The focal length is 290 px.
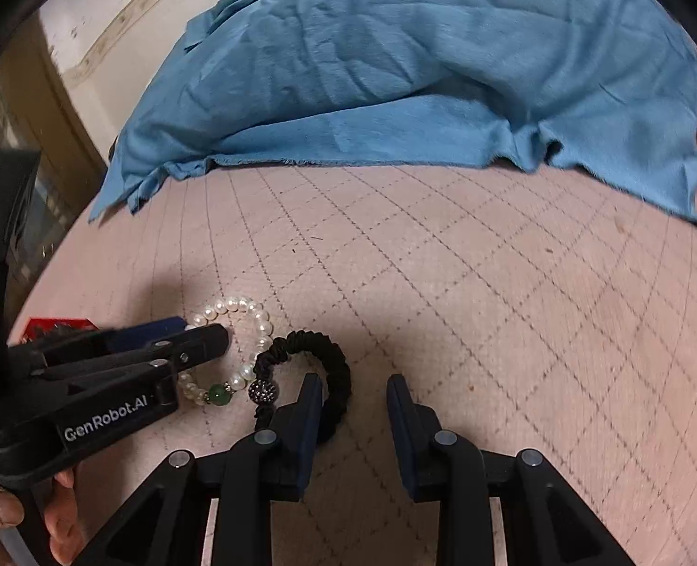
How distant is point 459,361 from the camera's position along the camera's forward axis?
0.122 meters

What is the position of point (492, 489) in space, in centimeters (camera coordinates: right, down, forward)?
(4.1, 5.7, 5.8)

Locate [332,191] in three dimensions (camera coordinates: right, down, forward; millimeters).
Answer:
(-14, -76, 233)

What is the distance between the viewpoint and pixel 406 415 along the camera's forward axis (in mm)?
89

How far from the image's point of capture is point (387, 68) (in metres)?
0.233

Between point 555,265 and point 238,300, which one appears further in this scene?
point 238,300

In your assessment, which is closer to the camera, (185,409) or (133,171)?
(185,409)

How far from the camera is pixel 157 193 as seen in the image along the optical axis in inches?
14.68

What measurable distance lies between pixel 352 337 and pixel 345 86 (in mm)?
267

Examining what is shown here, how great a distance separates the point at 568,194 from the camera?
7.04 inches

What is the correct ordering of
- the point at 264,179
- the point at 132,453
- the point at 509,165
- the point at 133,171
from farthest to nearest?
the point at 133,171, the point at 264,179, the point at 509,165, the point at 132,453

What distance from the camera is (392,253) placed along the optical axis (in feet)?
0.566

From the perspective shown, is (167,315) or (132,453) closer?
(132,453)

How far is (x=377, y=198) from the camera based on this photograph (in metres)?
0.211

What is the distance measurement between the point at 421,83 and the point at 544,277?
0.747ft

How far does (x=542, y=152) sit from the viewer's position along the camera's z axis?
0.199m

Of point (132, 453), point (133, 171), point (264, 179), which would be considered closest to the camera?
point (132, 453)

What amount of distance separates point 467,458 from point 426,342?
0.071 m

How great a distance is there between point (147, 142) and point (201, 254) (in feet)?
1.120

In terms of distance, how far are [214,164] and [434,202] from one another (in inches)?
13.33

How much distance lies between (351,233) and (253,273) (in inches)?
2.82

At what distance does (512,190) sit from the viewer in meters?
0.192

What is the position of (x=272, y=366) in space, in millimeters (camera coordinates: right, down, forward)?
(-39, 42, 140)
